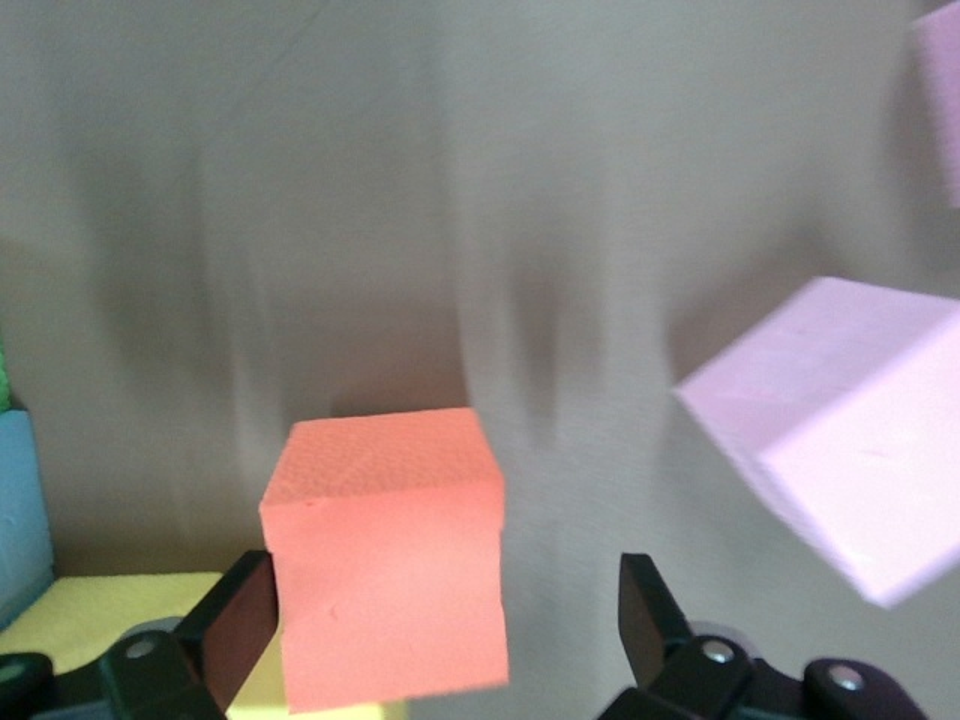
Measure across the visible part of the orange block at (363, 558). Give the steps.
Physical span ≈ 5.4 cm
Edge pixels: (277, 570), (500, 540)
Span in pixels = sqrt((500 - 277)^2 + (570 - 540)^2) = 225 px
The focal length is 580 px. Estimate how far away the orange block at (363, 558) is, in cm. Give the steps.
Depth = focal length * physical span / span in pixels = 580 * 5.4 / 225 = 13.9 cm
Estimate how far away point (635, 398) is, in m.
0.201
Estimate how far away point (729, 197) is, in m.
0.185
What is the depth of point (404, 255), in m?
0.186
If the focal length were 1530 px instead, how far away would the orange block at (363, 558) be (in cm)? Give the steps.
Depth = focal length * physical span / span in pixels = 1530 * 5.4 / 225 = 36.7 cm
